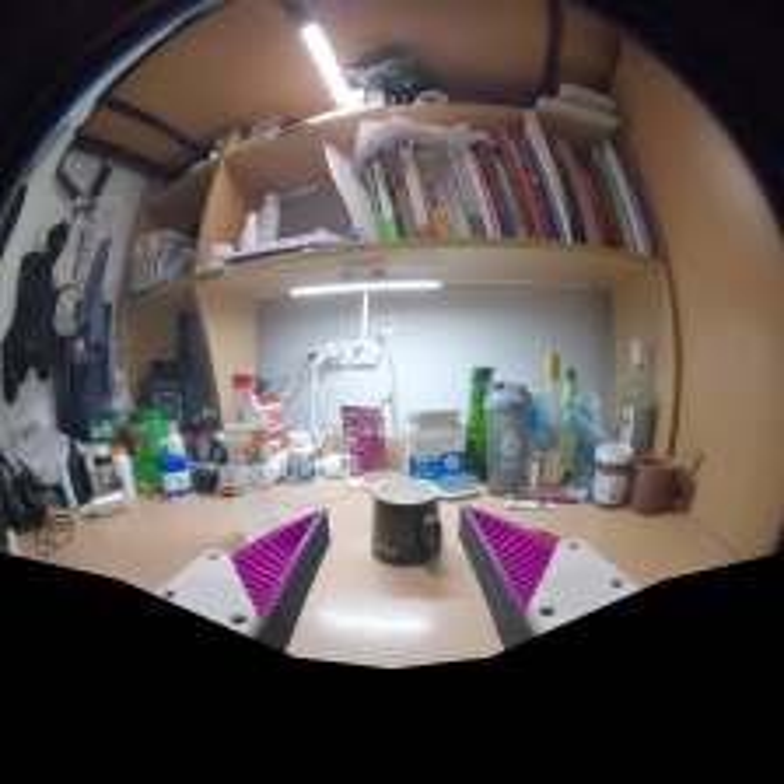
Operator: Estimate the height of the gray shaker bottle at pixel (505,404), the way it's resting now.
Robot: As it sits, the gray shaker bottle at pixel (505,404) is 21.1 centimeters tall.
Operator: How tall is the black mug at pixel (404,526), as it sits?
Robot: The black mug at pixel (404,526) stands 9.0 centimeters high.
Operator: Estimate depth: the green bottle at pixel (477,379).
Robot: From where the picture was taken, the green bottle at pixel (477,379) is about 65.6 centimeters away.
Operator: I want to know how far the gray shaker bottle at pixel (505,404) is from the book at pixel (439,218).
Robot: The straight-line distance between the gray shaker bottle at pixel (505,404) and the book at pixel (439,218) is 36.7 centimeters.
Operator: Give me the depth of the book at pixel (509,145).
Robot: The depth of the book at pixel (509,145) is 43.6 centimeters.
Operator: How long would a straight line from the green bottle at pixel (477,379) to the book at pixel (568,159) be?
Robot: Going straight from the green bottle at pixel (477,379) to the book at pixel (568,159) covers 55.1 centimeters.
